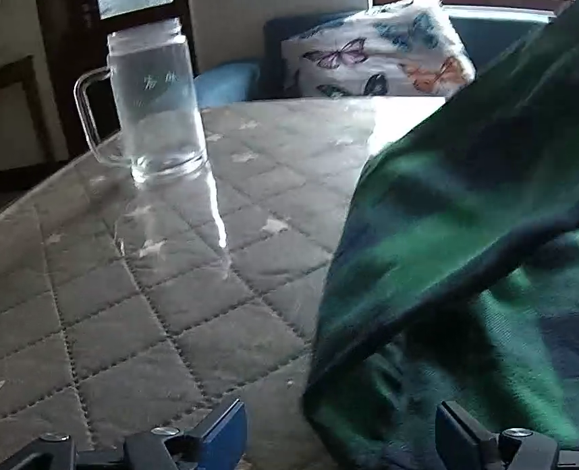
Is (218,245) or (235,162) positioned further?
(235,162)

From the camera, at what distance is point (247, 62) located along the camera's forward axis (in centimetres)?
193.0

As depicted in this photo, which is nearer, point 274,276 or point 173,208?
point 274,276

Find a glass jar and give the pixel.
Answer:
(156, 98)

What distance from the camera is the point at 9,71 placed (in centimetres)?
223.9

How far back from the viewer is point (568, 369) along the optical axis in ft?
0.60

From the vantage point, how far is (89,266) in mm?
343

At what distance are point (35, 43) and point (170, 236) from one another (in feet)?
8.47

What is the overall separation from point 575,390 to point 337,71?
1570mm

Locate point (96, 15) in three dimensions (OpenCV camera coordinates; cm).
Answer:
(-109.7, -124.0, 246.7)

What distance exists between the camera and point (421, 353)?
0.21 m

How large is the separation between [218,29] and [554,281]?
2.17 metres

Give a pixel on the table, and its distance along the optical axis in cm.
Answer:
(102,287), 31.4 cm

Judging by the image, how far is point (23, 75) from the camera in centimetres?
234.5

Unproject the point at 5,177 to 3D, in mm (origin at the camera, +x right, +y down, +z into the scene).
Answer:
(-1784, -396, 2773)

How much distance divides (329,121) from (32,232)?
1.137 ft

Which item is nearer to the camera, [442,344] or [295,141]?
[442,344]

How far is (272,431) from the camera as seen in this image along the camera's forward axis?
0.643 feet

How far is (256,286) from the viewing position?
292mm
